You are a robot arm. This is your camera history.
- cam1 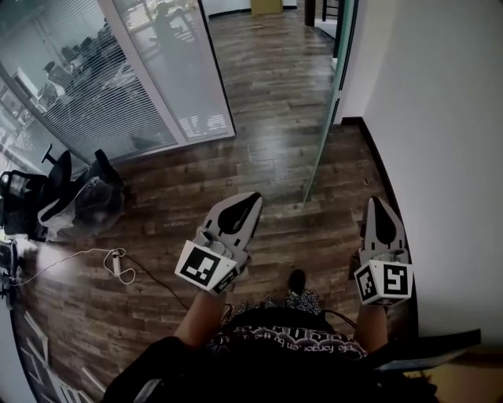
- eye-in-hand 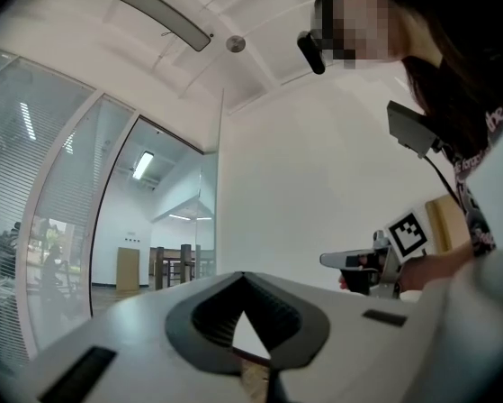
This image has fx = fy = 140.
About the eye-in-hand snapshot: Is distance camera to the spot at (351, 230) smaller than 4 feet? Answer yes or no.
Yes.

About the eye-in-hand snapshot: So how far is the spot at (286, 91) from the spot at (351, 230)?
6.8 feet.

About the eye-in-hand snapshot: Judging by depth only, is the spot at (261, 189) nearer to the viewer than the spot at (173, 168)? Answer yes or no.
Yes.

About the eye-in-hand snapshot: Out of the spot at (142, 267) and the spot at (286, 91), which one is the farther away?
The spot at (142, 267).

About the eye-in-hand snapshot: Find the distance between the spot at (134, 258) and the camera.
10.2 feet.

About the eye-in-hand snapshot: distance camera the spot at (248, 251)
4.1 feet.

